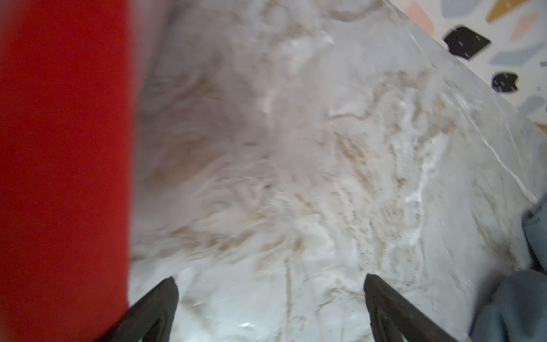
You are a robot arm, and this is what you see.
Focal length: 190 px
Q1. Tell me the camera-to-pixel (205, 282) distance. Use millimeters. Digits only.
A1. 157

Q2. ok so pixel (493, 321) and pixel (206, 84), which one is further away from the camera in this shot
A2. pixel (493, 321)

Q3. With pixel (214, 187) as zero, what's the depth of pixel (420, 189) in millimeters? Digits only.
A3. 65

